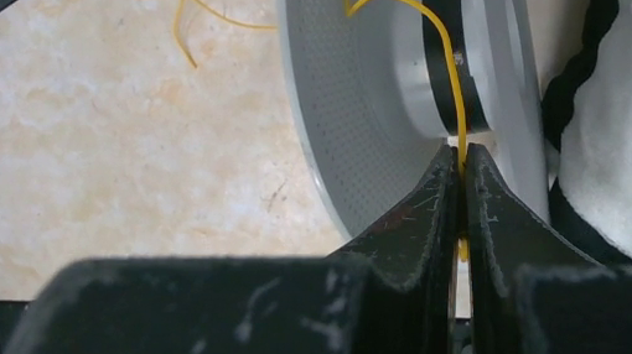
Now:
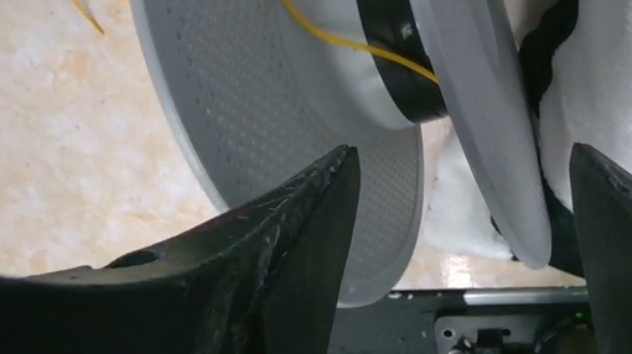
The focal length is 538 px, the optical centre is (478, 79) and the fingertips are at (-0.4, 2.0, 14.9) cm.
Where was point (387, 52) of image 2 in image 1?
[442, 73]
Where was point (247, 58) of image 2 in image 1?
[339, 65]
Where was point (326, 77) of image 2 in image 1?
[389, 92]
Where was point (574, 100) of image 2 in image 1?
[592, 128]
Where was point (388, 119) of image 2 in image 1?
[427, 129]
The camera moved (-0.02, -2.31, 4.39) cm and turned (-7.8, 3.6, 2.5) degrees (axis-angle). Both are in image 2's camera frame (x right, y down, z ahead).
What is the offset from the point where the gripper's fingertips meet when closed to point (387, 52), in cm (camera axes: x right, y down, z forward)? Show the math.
In image 1: (442, 73)
Lens distortion: small
Corrected for the turn = (442, 73) rotated by (7.8, -3.6, -2.5) degrees = (405, 1)
Disparity in y = 1 − 52 = -51 px
Pixels from centre = 1 − 79 = -78 px
Depth = (focal length × move down − pixels from centre × move ahead) / disparity = (538 × (-2.31) − (-78) × 4.39) / (-51) = (-1242.78 − (-342.42)) / (-51) = -900.36 / (-51) = 17.7 cm
Right of the camera = (x − centre x) × depth / focal length = (387 − 478) × 17.7 / 538 = -3.0 cm
Down from the camera = (y − centre y) × depth / focal length = (52 − 79) × 17.7 / 538 = -0.9 cm
Offset = (right, down, depth) − fingertips = (-3.0, -0.9, 17.7) − (-0.4, 2.0, 14.9) = (-2.6, -2.9, 2.8) cm
Would the fingertips close on that exact spot? no
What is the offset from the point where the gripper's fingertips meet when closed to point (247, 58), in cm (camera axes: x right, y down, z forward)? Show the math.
In image 1: (339, 65)
Lens distortion: small
Corrected for the turn = (339, 65) rotated by (7.8, -3.6, -2.5) degrees = (298, -3)
Disparity in y = -3 − 58 = -61 px
Pixels from centre = -3 − 79 = -82 px
Depth = (focal length × move down − pixels from centre × move ahead) / disparity = (538 × (-2.31) − (-82) × 4.39) / (-61) = (-1242.78 − (-359.98)) / (-61) = -882.8 / (-61) = 14.5 cm
Right of the camera = (x − centre x) × depth / focal length = (247 − 478) × 14.5 / 538 = -6.2 cm
Down from the camera = (y − centre y) × depth / focal length = (58 − 79) × 14.5 / 538 = -0.6 cm
Offset = (right, down, depth) − fingertips = (-6.2, -0.6, 14.5) − (-0.4, 2.0, 14.9) = (-5.8, -2.6, -0.4) cm
Would the fingertips close on that exact spot? no
